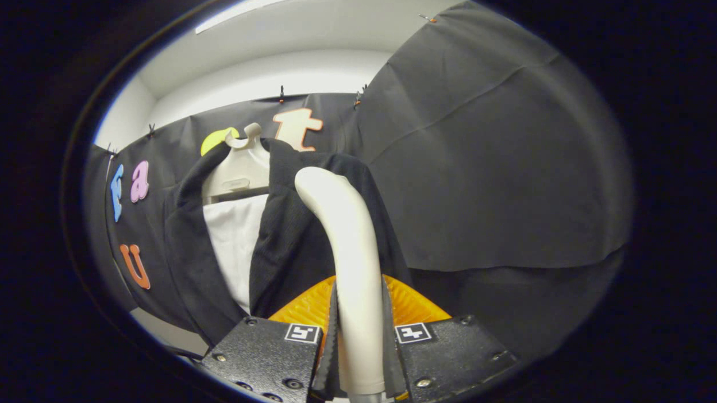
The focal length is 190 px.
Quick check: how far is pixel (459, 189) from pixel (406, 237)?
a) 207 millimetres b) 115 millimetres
a

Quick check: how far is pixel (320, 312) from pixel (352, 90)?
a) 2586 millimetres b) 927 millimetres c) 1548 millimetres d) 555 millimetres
b

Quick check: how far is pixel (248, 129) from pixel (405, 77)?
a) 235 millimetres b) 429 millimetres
b

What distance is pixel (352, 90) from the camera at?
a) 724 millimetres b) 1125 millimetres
a

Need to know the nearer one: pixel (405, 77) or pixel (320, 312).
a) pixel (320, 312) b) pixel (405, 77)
a

